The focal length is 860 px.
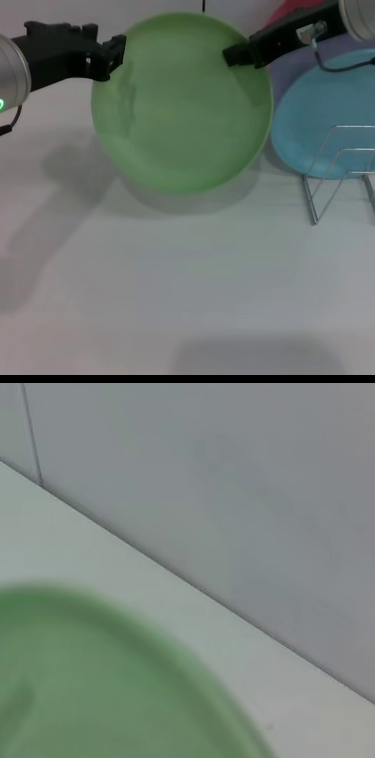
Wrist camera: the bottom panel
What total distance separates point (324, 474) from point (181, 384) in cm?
9.6

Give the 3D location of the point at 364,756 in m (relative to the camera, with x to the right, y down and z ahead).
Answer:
(0.090, 0.096, 0.468)

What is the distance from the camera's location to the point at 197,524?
525mm

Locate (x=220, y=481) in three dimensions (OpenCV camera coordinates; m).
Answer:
(0.018, -0.049, 0.484)

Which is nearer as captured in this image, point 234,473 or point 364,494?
point 364,494

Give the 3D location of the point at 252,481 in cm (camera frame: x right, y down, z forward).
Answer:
(3.5, -4.7, 46.3)

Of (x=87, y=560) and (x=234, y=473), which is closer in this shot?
(x=234, y=473)

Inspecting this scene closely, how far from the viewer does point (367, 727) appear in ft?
1.578

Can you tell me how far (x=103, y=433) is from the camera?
546 mm

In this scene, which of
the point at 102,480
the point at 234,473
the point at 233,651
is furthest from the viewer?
the point at 102,480

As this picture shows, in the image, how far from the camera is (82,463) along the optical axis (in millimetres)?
587

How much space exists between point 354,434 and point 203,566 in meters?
0.175

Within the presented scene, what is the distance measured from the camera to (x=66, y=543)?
60.3 centimetres

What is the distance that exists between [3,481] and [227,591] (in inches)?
8.72

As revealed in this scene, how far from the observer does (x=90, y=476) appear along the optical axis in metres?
0.589

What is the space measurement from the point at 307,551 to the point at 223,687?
0.096 m

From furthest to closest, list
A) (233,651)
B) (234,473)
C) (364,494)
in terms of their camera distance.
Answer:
(233,651), (234,473), (364,494)

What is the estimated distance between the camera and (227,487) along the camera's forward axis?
48.1 cm

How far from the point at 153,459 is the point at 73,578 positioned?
106 mm

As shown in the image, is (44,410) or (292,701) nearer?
(292,701)

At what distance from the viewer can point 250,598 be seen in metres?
0.527

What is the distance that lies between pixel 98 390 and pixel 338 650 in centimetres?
20.8

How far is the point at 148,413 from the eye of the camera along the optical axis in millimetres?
498
